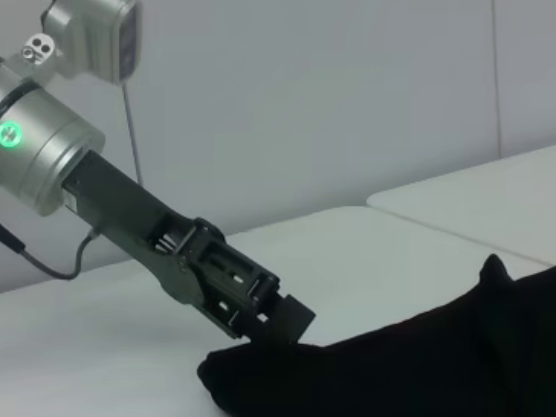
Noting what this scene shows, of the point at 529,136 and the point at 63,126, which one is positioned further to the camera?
the point at 529,136

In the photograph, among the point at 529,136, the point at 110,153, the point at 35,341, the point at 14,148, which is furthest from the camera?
the point at 529,136

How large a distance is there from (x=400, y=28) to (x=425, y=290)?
330mm

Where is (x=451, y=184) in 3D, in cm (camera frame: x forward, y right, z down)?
(90.0, 16.6, -2.3)

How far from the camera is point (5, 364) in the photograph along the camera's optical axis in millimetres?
610

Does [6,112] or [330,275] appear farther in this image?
[330,275]

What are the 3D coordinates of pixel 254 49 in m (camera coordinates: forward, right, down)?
(0.823, -0.021, -0.141)

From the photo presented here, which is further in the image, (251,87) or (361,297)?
(251,87)

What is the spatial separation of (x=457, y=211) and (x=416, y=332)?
0.881 feet

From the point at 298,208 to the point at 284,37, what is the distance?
0.162 meters

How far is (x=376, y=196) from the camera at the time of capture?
2.931ft

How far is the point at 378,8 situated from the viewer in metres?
0.869

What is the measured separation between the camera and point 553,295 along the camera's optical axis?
23.79 inches

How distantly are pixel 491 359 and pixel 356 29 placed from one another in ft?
1.390

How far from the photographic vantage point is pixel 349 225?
0.816 metres

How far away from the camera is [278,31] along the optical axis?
82.9 centimetres

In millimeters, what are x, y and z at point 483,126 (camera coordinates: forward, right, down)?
(959, 208, -84)

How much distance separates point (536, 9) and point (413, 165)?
201 mm

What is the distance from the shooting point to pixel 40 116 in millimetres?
505

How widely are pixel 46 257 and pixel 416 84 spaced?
0.390 meters

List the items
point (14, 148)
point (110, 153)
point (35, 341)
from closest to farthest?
1. point (14, 148)
2. point (35, 341)
3. point (110, 153)

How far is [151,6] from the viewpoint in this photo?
77.1cm

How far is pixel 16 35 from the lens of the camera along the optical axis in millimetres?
726
